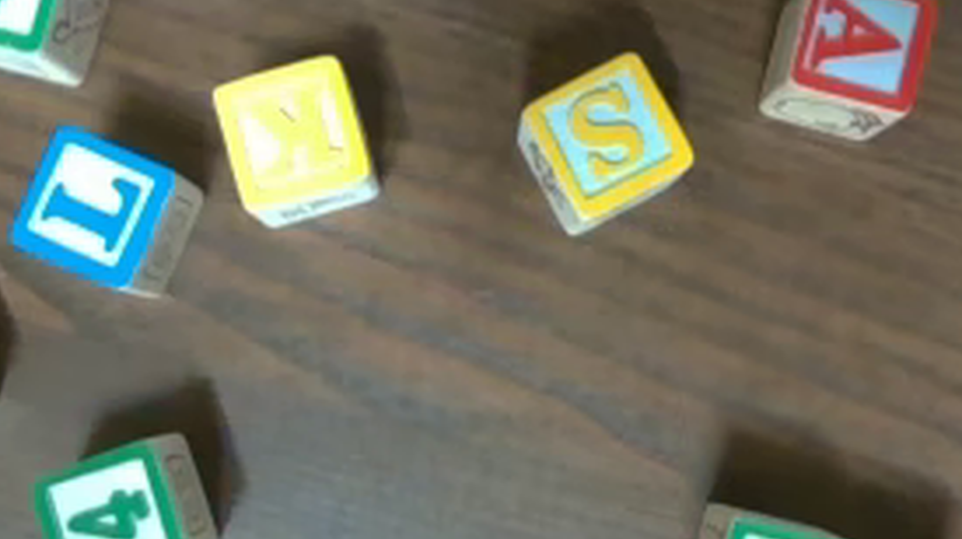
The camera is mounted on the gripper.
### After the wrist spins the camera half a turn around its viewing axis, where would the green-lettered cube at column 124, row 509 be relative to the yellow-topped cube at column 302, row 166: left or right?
Right.

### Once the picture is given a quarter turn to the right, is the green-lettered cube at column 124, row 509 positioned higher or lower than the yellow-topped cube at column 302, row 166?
Higher.

